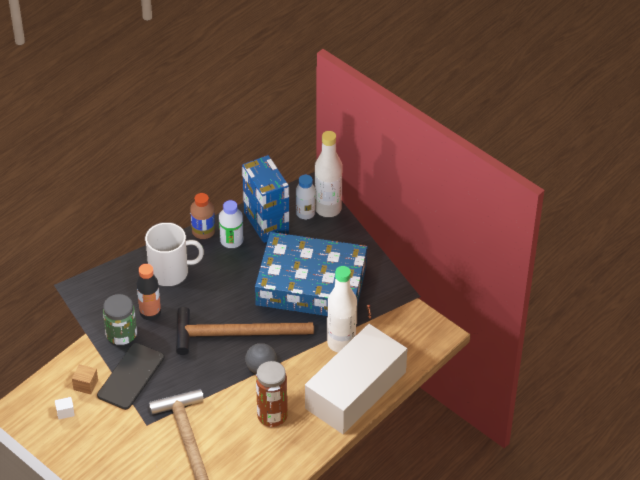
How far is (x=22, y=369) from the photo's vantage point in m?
4.72

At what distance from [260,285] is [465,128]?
141.3 cm

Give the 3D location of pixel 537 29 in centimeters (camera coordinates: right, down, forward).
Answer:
(63.8, -61.8, 554.7)

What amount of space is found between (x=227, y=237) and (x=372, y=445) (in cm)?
72.6

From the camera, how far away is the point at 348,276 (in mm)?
3839

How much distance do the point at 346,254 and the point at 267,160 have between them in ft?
0.90

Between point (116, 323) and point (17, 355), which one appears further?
point (17, 355)

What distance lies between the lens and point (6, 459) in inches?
135.95

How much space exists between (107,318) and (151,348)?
11.7 cm

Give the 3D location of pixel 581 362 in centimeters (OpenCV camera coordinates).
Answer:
(65.6, 30.7, 473.9)

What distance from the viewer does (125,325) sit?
395.9 centimetres

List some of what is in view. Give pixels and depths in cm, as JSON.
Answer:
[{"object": "bottle", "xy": [148, 293], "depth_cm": 398.6}, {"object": "phone", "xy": [130, 376], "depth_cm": 394.4}]

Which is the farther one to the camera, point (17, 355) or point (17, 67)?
point (17, 67)

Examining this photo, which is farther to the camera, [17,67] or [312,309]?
[17,67]

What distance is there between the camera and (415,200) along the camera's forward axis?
421.9 cm

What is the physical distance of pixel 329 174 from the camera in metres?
4.15

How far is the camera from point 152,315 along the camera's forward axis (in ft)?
13.26

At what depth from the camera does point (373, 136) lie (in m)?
4.19
